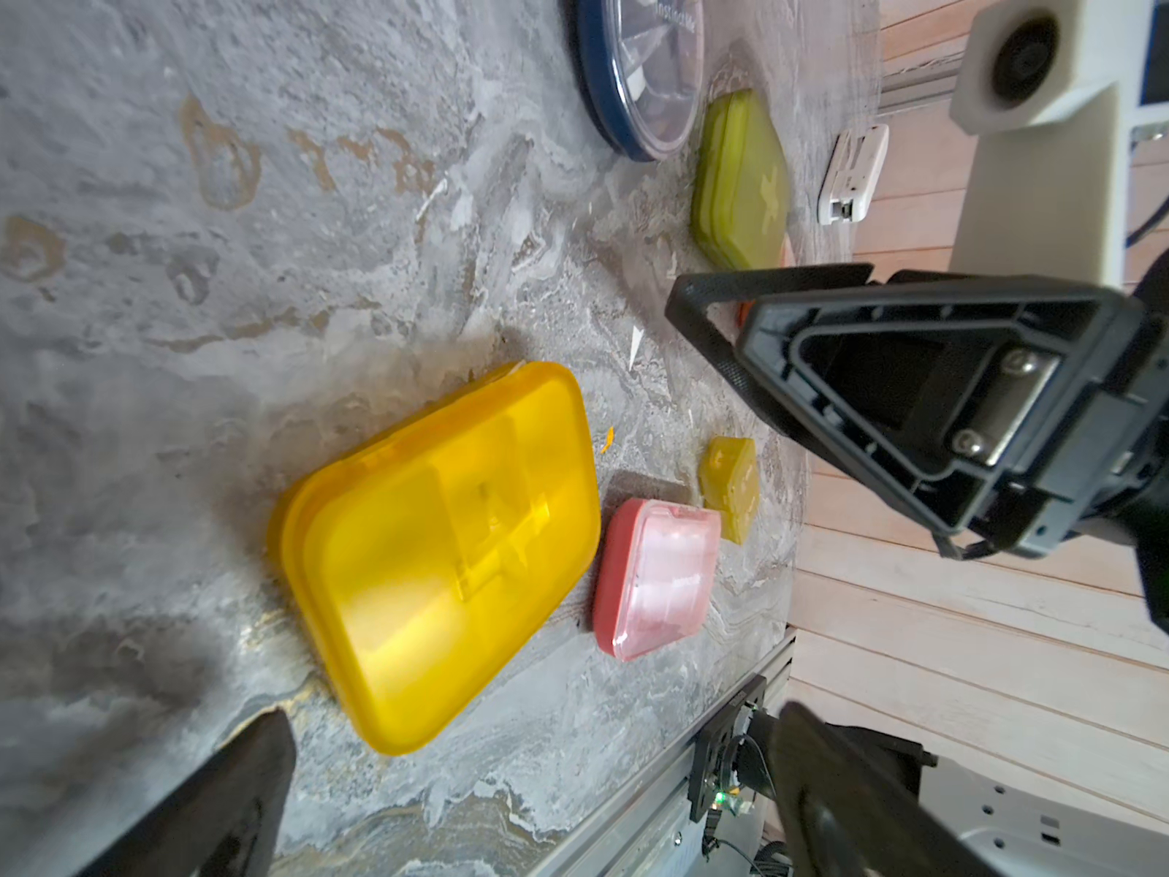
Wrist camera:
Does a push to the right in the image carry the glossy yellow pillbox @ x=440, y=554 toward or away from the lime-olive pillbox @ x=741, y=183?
toward
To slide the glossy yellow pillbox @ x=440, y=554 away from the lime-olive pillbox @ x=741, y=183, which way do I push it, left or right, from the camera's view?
left
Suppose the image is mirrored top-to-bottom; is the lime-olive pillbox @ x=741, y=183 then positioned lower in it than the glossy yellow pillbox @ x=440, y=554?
yes
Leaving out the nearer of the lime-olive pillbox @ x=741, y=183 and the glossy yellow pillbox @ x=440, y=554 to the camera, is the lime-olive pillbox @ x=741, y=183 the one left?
yes
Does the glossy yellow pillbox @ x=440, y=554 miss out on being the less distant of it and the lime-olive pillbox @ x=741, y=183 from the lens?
no
